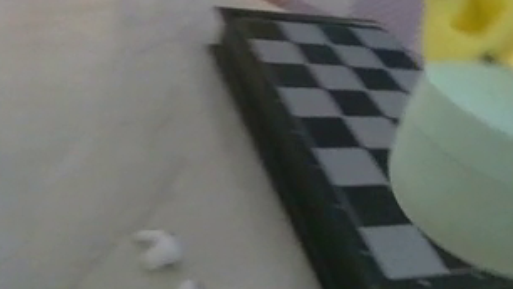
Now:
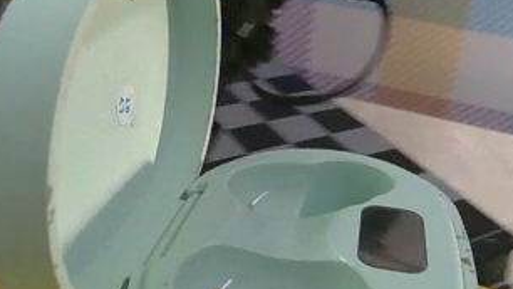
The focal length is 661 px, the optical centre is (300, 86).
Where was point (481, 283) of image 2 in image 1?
out of view
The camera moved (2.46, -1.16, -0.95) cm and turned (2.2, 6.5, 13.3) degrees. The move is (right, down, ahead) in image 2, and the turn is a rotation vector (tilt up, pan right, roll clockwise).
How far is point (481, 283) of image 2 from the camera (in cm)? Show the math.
In image 1: out of view, so can't triangulate
Estimated depth ≈ 44.5 cm
